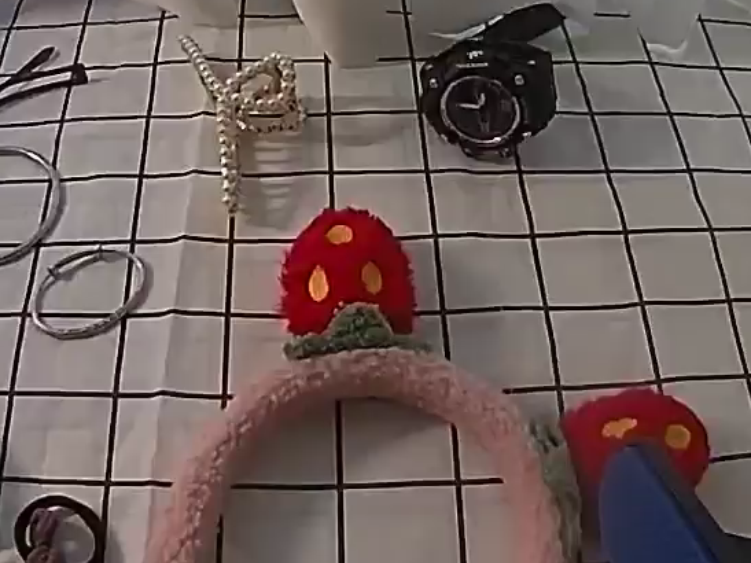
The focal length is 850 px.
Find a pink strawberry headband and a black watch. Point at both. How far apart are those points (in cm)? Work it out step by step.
Pink strawberry headband: pixel (383, 507), depth ≈ 32.0 cm
Black watch: pixel (489, 98), depth ≈ 38.8 cm
Difference across the image ≈ 18.2 cm
Depth difference = 38.8 − 32.0 = 6.8 cm
Straight-line distance = √(difference across the image² + depth difference²) = √(18.2² + 6.8²) = 19.4 cm
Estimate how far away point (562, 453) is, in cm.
29.0
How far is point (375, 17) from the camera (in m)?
0.429
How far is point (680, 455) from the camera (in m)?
0.291
